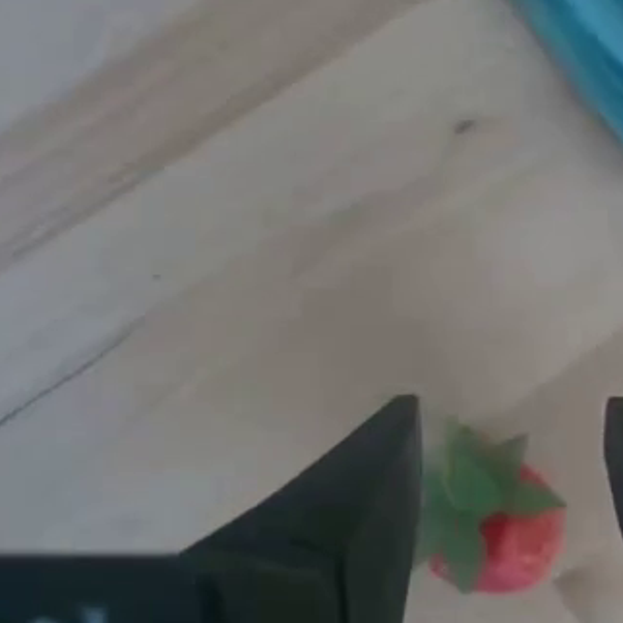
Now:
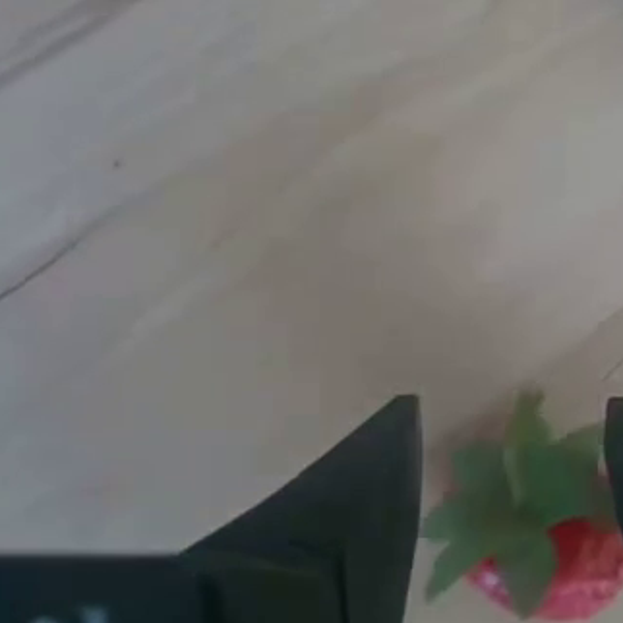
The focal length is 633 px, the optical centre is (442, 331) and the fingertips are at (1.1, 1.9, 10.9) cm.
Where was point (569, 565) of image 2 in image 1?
[497, 544]
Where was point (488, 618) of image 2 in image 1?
[434, 593]
